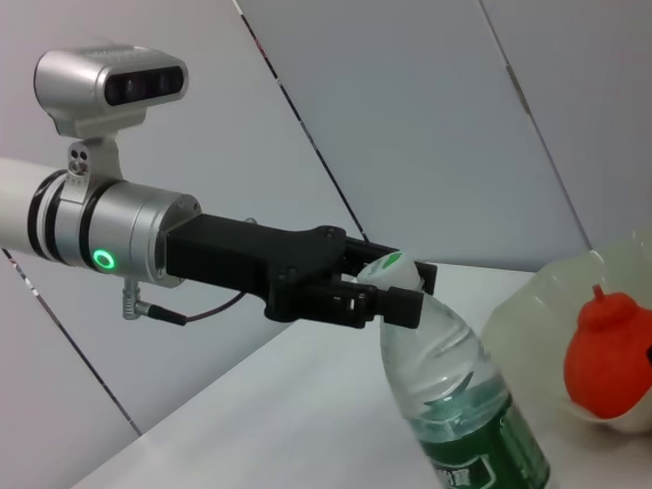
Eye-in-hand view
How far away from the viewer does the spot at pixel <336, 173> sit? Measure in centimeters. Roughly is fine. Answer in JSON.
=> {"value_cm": 97}
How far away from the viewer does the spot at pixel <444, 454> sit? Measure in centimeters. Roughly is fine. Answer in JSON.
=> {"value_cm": 37}
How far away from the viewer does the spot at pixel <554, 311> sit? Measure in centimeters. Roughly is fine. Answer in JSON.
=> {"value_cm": 55}
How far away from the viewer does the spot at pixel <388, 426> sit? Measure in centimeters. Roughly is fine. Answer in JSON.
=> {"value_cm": 60}
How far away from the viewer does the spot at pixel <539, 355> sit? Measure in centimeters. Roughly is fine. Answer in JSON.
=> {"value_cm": 53}
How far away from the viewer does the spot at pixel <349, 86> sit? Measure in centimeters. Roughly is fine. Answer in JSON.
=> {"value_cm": 82}
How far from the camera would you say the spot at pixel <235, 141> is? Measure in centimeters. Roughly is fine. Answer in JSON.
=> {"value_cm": 92}
